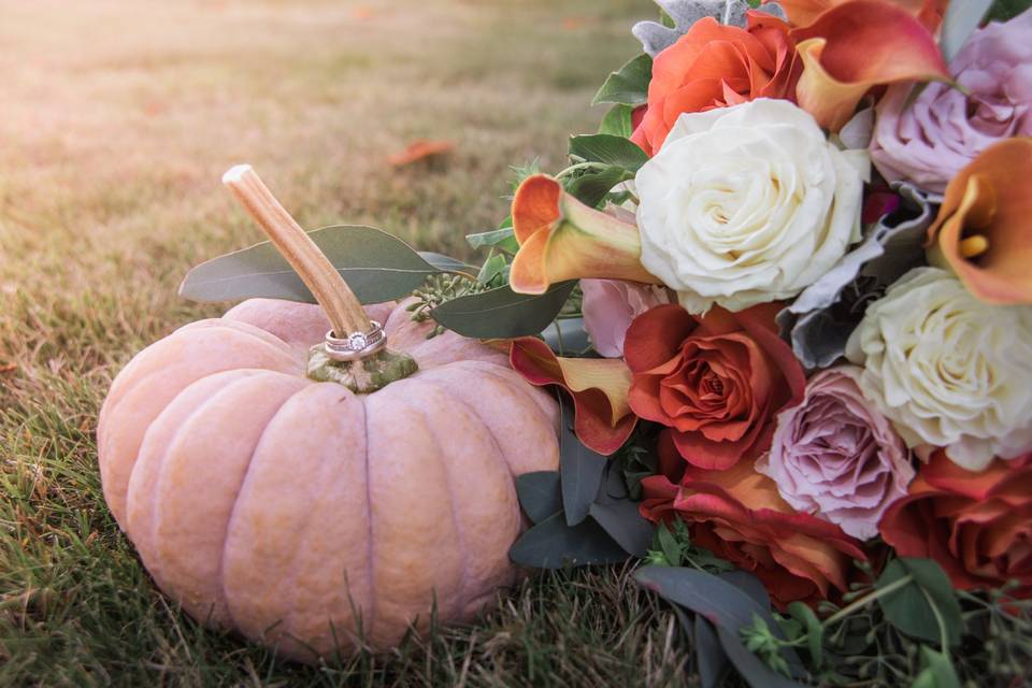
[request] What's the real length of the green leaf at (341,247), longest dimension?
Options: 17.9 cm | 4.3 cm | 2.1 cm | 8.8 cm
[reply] 8.8 cm
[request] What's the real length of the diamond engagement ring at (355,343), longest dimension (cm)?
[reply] 2.0 cm
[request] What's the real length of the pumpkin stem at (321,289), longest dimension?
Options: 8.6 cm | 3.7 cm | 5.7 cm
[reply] 8.6 cm
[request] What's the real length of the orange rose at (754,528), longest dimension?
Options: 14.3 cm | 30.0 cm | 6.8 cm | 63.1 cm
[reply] 6.8 cm
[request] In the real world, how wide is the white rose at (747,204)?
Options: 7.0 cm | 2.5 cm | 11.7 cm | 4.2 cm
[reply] 7.0 cm
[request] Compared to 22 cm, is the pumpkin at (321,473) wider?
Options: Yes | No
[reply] No
